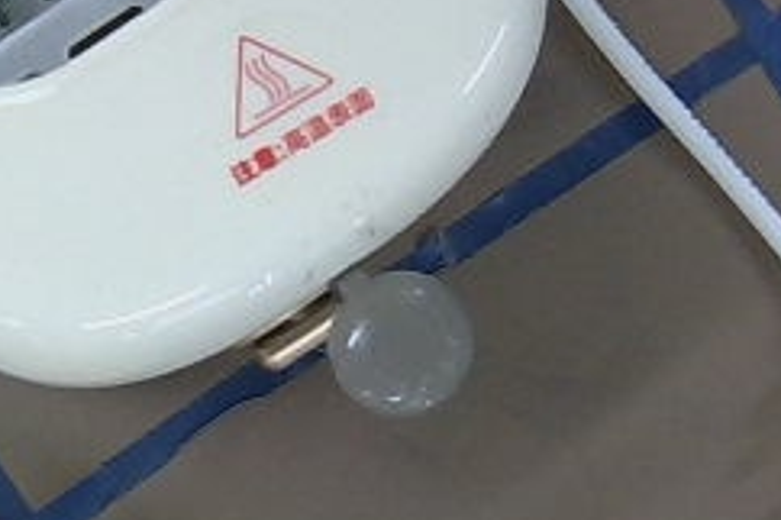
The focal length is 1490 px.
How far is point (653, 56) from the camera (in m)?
0.40
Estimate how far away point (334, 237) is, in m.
0.24
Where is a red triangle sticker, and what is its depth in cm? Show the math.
Location: (272, 82)
Edge pixels: (237, 87), (330, 87)
Span in pixels = 330 - 237 = 93 px
True span: about 1.5 cm
Depth = focal length * true span / span in pixels = 1490 * 1.5 / 93 = 24.0 cm
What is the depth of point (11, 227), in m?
0.23
